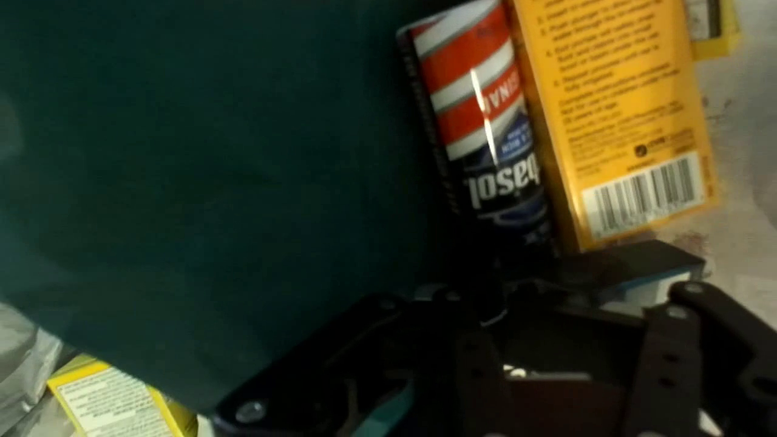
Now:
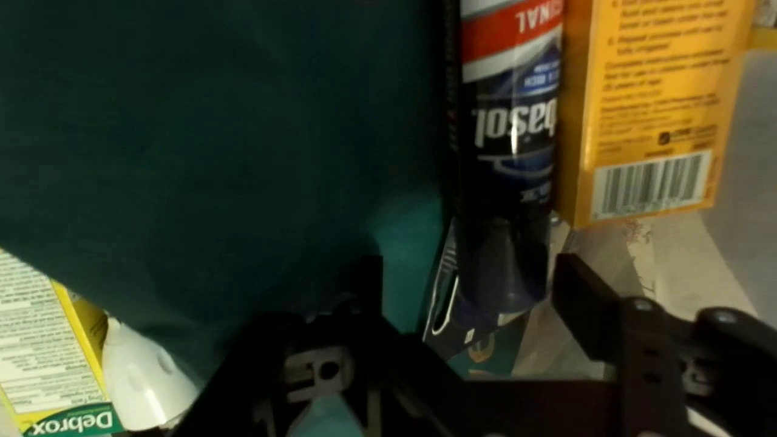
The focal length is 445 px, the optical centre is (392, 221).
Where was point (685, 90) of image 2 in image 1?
[644, 105]
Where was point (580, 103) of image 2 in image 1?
[550, 144]
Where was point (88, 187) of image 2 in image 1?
[149, 295]
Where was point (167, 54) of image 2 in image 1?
[190, 186]
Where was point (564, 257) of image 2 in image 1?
moved
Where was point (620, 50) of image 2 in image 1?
[568, 88]
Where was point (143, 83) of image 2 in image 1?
[176, 210]
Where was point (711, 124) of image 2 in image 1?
[684, 128]
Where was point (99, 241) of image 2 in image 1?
[163, 337]
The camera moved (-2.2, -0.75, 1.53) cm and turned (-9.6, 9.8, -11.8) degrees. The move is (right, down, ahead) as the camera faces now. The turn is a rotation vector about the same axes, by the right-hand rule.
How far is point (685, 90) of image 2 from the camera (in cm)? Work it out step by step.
In image 1: (644, 105)
Lens distortion: small
Corrected for the turn = (644, 105) rotated by (9.6, -9.8, 11.8) degrees = (586, 81)
Shift in x = 586 - 685 = -99 px
Pixels from centre = 586 - 392 = 194 px
Depth = (focal length * move right - pixels from centre * move ahead) / shift = (445 * (-2.2) - 194 * 1.53) / (-99) = (-979 - 296.82) / (-99) = -1275.82 / (-99) = 12.9 cm
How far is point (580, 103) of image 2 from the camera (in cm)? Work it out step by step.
In image 1: (550, 144)
Lens distortion: small
Corrected for the turn = (550, 144) rotated by (9.6, -9.8, 11.8) degrees = (493, 97)
Shift in x = 493 - 580 = -87 px
Pixels from centre = 493 - 392 = 101 px
Depth = (focal length * move right - pixels from centre * move ahead) / shift = (445 * (-2.2) - 101 * 1.53) / (-87) = (-979 - 154.53) / (-87) = -1133.53 / (-87) = 13.0 cm
